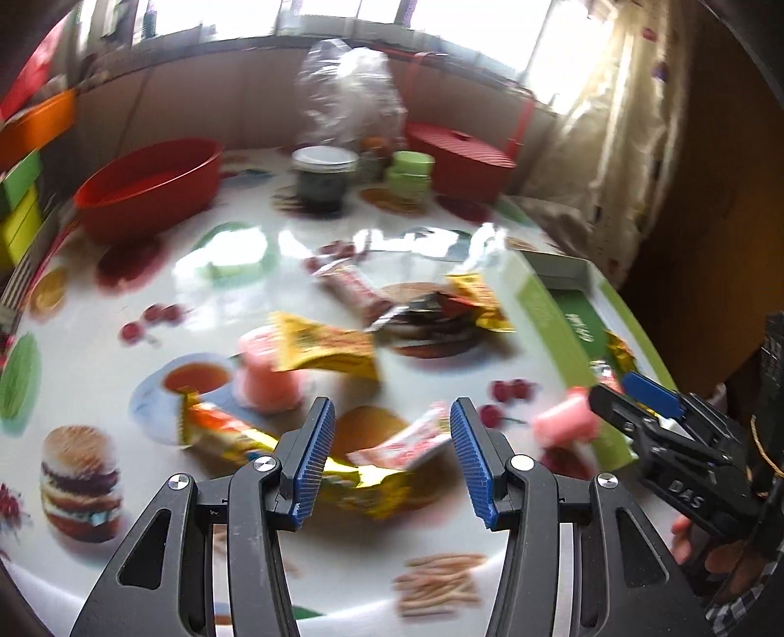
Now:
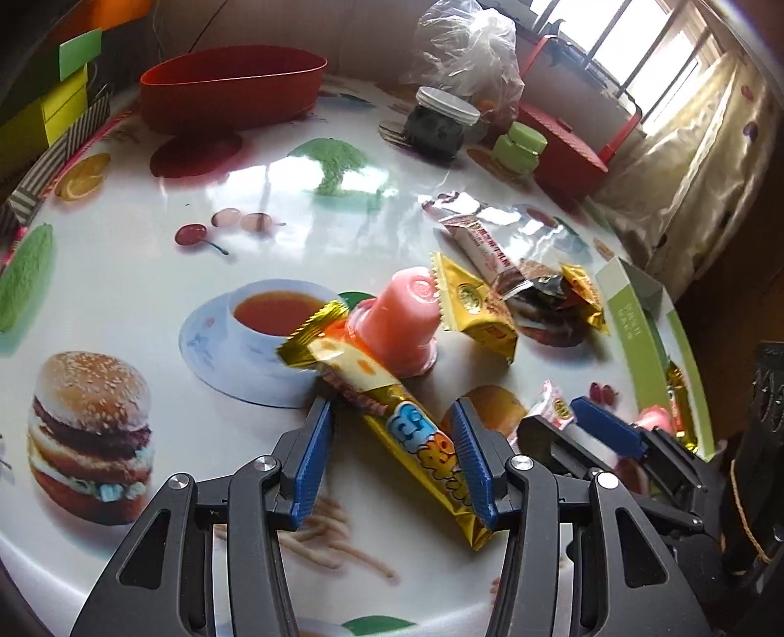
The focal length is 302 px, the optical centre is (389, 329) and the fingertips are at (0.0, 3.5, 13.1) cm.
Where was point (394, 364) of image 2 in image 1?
[265, 404]
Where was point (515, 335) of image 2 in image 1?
[371, 359]
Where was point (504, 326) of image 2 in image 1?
[348, 355]
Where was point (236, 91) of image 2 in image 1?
[148, 200]
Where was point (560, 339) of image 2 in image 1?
[450, 349]
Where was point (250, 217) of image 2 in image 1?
[170, 309]
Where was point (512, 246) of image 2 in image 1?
[412, 271]
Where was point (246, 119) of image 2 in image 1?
[161, 222]
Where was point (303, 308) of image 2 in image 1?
[209, 373]
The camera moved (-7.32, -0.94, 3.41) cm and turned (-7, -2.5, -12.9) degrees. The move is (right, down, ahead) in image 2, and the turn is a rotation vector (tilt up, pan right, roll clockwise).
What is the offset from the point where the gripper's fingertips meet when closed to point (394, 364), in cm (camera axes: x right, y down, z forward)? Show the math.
Match in image 1: (265, 404)
Lens distortion: too large to triangulate
Estimated depth ≈ 14.2 cm
Right of the camera = (x − centre x) × depth / focal length = (394 − 389) × 14.2 / 302 = 0.2 cm
Down from the camera = (y − centre y) × depth / focal length = (364 − 329) × 14.2 / 302 = 1.6 cm
From the fingertips = (right, down, depth) − fingertips = (0.2, 1.6, 14.2) − (0.0, 3.5, 13.1) = (0.2, -1.9, 1.1) cm
Would closing now pinch that exact spot? no
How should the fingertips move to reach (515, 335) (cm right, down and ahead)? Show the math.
Match in image 1: (371, 359)
Lens distortion: small
Corrected for the turn = (371, 359) rotated by (7, 2.5, 12.9) degrees = (382, 319)
Parallax in x = 382 − 515 = -133 px
Pixels from centre = 382 − 389 = -7 px
Depth = (focal length × move right − pixels from centre × move ahead) / parallax = (302 × (-7.32) − (-7) × 3.41) / (-133) = (-2210.64 − (-23.87)) / (-133) = -2186.77 / (-133) = 16.4 cm
Right of the camera ≈ 7.3 cm
Down from the camera ≈ 0.4 cm
From the fingertips = (right, down, depth) − fingertips = (7.3, 0.4, 16.4) − (0.0, 3.5, 13.1) = (7.3, -3.1, 3.3) cm
Would closing now pinch that exact spot? no
